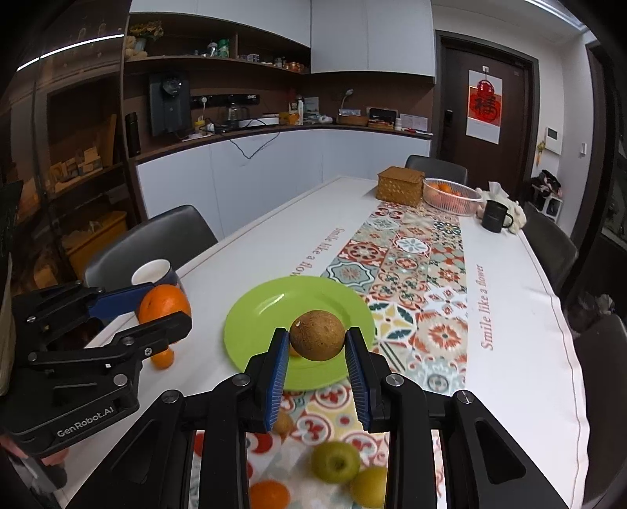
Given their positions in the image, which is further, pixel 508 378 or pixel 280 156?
pixel 280 156

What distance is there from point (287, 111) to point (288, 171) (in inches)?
35.60

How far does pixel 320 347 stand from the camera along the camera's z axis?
10.9 centimetres

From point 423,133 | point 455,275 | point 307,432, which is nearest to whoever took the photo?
point 307,432

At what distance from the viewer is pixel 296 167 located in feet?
5.275

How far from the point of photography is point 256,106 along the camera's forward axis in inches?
62.09

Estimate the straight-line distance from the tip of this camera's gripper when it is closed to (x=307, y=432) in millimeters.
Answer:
176

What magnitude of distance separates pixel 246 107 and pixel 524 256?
1.798 m

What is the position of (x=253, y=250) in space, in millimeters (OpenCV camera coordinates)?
(-148, -44, 549)

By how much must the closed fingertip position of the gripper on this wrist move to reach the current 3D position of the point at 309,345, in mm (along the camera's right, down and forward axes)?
(-5, -1, -20)

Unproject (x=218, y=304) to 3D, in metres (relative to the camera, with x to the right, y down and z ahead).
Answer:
(-0.174, 0.061, 0.399)

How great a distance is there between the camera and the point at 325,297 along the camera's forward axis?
0.401 meters

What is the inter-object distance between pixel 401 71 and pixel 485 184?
1270mm

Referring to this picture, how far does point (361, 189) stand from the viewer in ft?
3.135

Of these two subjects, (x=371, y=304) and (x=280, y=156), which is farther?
(x=280, y=156)

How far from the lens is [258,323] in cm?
35.9

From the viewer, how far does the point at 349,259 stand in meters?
0.519

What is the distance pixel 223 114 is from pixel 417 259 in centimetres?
158.4

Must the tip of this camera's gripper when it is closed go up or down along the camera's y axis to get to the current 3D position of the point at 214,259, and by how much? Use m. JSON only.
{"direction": "up", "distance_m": 0.059}

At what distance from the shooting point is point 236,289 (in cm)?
43.4

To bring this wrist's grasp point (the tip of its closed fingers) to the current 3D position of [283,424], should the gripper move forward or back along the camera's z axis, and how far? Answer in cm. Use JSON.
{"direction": "forward", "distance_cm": 8.8}

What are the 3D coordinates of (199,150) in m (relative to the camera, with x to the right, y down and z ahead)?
(-0.536, -0.543, 0.907)

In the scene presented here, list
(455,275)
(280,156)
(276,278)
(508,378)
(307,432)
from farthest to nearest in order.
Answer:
(280,156) → (455,275) → (276,278) → (508,378) → (307,432)

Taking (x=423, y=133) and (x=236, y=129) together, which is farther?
(x=423, y=133)

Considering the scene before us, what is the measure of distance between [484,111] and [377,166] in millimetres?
1213

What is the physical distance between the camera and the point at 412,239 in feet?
1.965

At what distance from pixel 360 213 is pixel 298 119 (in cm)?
129.4
